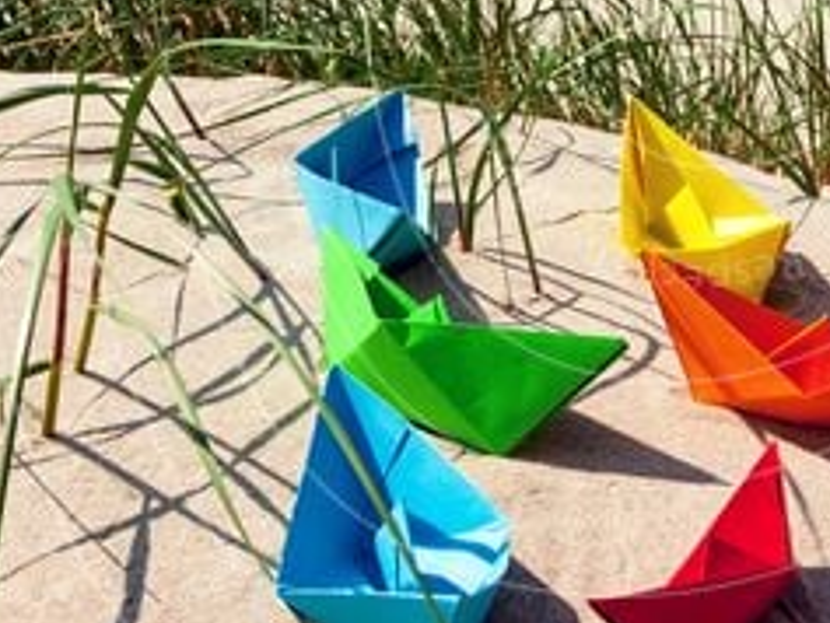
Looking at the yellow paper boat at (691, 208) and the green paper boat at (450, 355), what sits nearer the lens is the green paper boat.
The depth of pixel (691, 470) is 1.40 metres.
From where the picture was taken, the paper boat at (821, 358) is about 1.45 metres away.
